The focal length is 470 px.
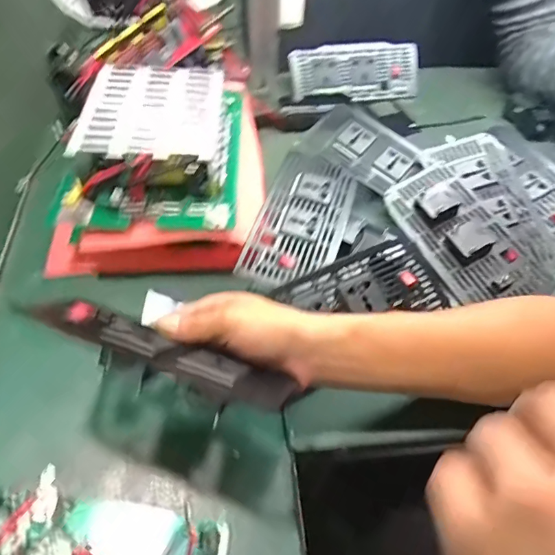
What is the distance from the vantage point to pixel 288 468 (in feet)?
1.26

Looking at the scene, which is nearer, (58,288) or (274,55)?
(58,288)

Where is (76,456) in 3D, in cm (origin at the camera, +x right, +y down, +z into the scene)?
(-16.2, 14.4, 38.1)

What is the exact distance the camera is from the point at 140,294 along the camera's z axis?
1.574 ft

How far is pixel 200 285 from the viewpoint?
468mm

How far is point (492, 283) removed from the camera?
1.584 feet

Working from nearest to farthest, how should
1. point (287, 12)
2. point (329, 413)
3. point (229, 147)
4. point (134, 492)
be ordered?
point (134, 492) → point (329, 413) → point (229, 147) → point (287, 12)

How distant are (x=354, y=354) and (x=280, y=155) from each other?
0.34m

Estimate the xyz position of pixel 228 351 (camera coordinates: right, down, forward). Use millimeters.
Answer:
(-36, 53, 342)

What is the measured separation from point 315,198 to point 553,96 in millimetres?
385

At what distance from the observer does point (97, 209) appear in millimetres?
467

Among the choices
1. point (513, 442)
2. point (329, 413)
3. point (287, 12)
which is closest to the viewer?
point (513, 442)

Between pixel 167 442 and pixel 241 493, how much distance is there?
0.07m

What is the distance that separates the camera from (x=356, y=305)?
448 millimetres

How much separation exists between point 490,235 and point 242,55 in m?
0.45

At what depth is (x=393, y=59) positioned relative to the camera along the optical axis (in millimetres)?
699

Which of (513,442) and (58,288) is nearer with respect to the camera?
(513,442)

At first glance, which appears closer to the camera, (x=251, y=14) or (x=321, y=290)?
(x=321, y=290)

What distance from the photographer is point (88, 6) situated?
856 millimetres

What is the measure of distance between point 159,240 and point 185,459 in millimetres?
208

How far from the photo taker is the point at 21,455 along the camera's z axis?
37.6 centimetres

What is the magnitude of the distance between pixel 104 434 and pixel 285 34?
546 millimetres

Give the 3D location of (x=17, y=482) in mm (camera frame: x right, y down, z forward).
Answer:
(-199, 157, 363)
